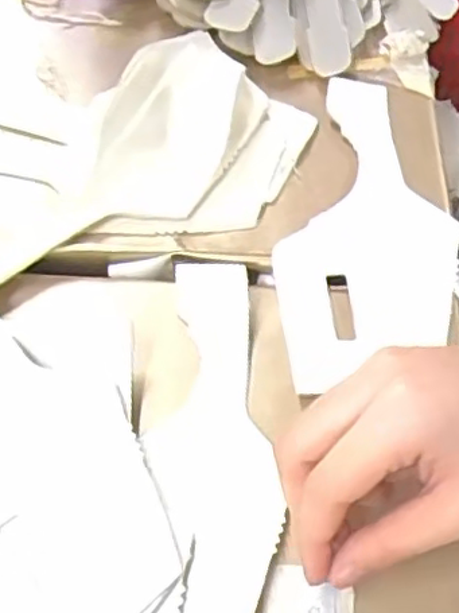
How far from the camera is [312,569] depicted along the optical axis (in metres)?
0.279

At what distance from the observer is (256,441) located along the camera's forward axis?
1.069 ft

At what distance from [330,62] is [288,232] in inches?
4.57

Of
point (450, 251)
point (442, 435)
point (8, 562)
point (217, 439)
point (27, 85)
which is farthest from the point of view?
point (27, 85)

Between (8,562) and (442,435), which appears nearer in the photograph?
(442,435)

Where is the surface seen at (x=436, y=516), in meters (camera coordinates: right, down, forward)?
(0.073, 0.074, 0.266)

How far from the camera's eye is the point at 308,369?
0.342 metres

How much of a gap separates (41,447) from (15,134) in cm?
18.3

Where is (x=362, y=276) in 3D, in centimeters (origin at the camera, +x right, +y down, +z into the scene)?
(6.5, -1.4, 37.2)

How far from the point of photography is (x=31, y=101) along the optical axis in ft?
1.361

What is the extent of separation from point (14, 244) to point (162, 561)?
0.165m

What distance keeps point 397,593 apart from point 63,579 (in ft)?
0.432

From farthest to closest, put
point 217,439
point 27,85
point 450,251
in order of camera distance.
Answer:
1. point 27,85
2. point 450,251
3. point 217,439

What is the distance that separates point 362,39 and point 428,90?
49mm

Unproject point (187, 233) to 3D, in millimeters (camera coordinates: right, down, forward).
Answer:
(-21, -36, 377)

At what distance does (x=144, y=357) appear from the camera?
1.141 feet

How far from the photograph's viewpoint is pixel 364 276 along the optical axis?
0.372 metres

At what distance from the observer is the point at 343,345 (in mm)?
353

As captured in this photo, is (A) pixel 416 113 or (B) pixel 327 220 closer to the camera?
(B) pixel 327 220

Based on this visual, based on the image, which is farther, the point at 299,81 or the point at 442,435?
the point at 299,81

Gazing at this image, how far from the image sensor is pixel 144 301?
0.365 meters

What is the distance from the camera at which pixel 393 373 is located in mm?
264

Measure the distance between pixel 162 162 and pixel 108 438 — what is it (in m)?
0.148
